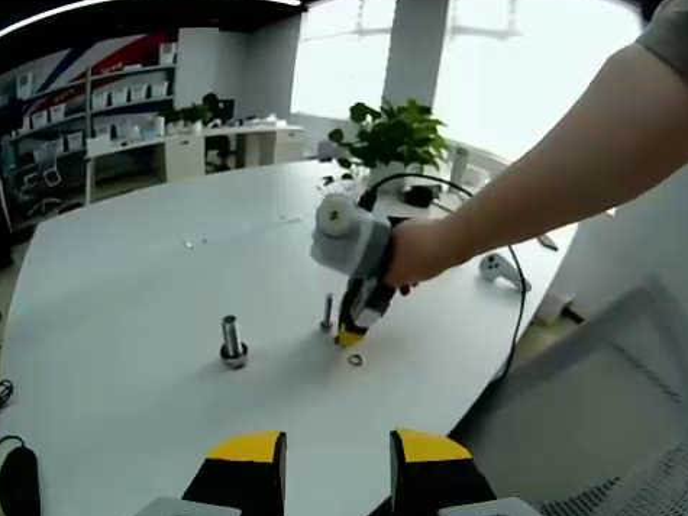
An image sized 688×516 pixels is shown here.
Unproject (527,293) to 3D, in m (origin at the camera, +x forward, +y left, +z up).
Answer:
(0.602, -0.416, -0.068)

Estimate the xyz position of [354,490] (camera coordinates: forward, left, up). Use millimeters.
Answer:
(225, -12, -213)

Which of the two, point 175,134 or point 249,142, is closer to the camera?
point 175,134

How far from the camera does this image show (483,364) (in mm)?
395

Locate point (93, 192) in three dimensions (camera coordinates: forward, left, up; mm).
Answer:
(3010, 3277, 1010)

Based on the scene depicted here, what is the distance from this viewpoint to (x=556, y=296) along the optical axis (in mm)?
2084

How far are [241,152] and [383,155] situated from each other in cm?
301.6

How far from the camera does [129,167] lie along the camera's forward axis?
153.50 inches

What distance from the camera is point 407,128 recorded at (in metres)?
0.981

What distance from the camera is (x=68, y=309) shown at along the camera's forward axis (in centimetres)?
36.9

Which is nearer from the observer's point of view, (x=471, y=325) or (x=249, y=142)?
(x=471, y=325)

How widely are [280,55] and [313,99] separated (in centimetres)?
124.8

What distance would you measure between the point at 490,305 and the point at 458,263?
31.0 centimetres

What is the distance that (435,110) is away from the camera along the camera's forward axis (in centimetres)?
274.3

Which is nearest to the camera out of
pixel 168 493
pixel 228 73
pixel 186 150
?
pixel 168 493

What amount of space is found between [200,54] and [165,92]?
3.105 feet

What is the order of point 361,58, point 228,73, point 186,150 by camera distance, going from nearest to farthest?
point 186,150 → point 361,58 → point 228,73

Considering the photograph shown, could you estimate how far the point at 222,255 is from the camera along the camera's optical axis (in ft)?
1.885

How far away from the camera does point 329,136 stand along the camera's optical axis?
1.063m

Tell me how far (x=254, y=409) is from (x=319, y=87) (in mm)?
4448

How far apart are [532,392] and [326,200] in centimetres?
31.8

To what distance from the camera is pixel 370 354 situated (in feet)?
1.285

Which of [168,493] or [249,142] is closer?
[168,493]
